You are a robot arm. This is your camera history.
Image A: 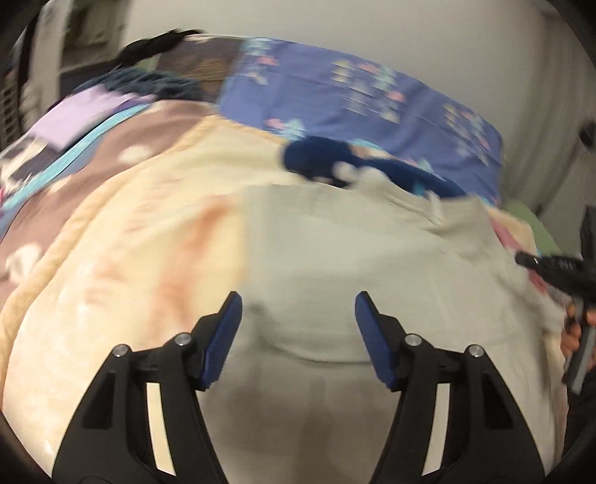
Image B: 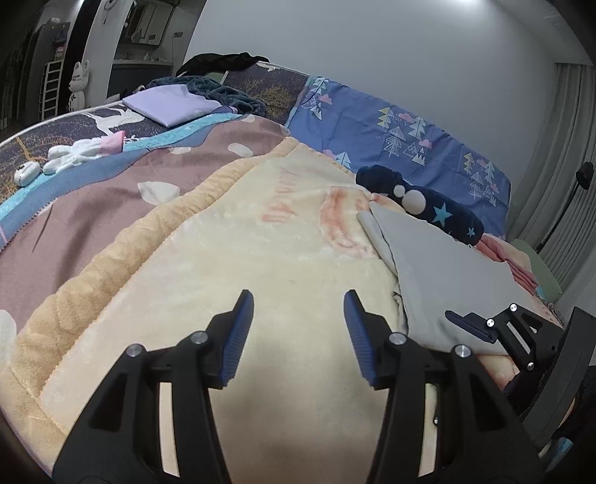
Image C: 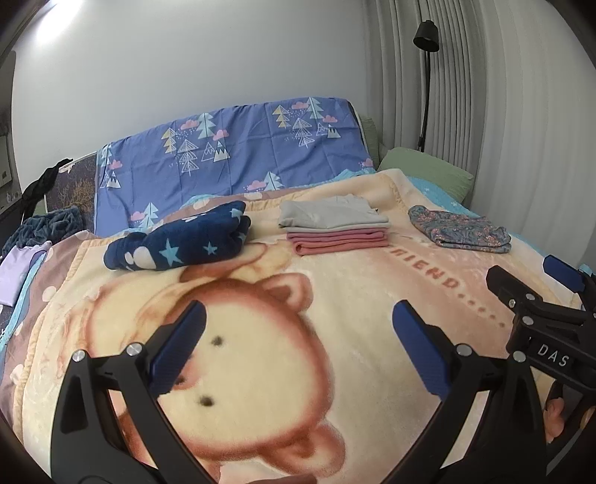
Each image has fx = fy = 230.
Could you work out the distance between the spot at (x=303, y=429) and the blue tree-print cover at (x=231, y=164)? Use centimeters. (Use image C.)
104.8 cm
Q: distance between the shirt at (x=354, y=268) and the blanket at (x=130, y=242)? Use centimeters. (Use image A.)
21.9 cm
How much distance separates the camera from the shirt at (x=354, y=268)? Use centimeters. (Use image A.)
20.3 cm
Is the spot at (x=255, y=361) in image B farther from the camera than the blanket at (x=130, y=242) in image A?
No
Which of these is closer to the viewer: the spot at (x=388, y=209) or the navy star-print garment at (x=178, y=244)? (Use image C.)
The navy star-print garment at (x=178, y=244)
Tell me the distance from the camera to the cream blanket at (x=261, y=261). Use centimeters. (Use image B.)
22.2 cm
